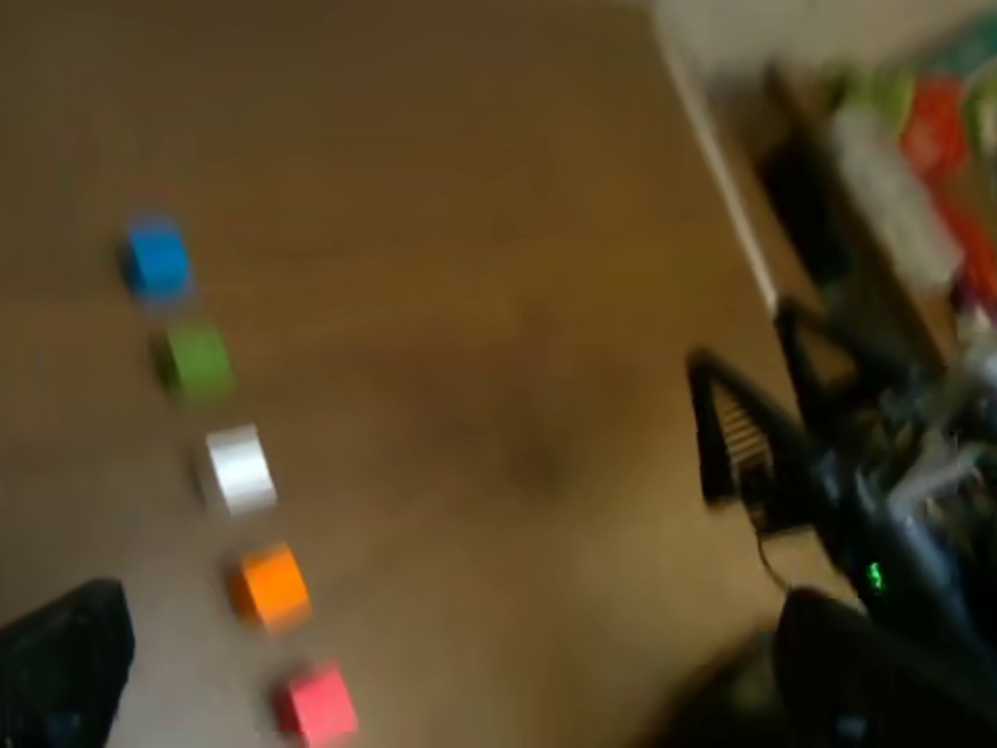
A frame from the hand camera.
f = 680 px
Input: From the camera's view, is it false that the red cube located at (318, 715) is to the right of the gripper?
Output: yes
Input: After releasing the red cube located at (318, 715), which way in the camera image should the wrist move to get to the blue cube located at (156, 252), right or left?
Output: left
Input: Would pulling the green cube located at (194, 356) to the right bring it closer to the centre of the photo?
Output: yes
